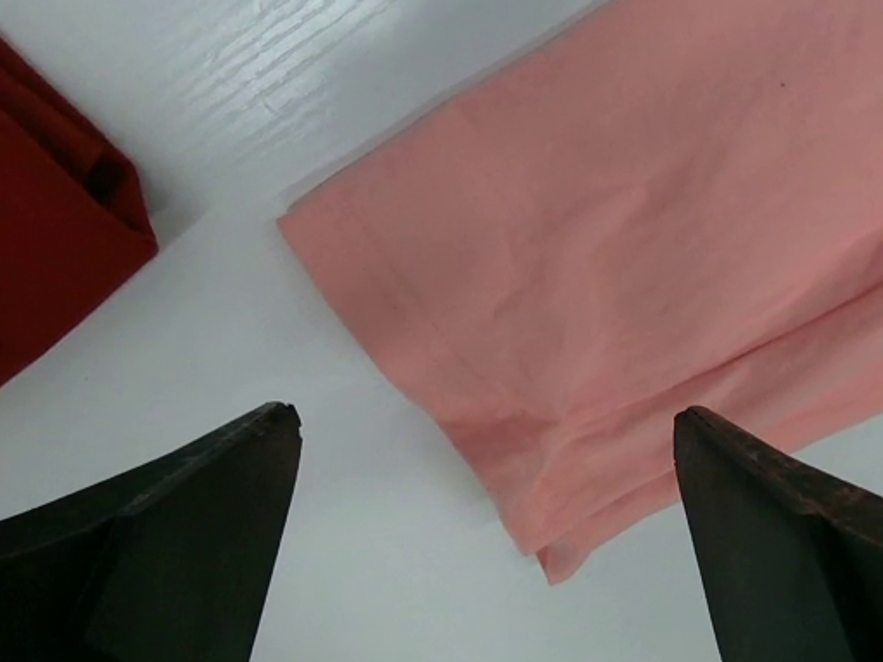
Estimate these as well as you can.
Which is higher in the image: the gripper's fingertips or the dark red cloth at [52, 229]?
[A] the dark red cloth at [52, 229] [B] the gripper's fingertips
[A]
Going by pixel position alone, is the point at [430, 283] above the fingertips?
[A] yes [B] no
[A]
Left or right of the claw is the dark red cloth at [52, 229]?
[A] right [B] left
[B]
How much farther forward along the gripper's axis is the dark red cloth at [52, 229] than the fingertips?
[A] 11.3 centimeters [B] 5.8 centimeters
[B]
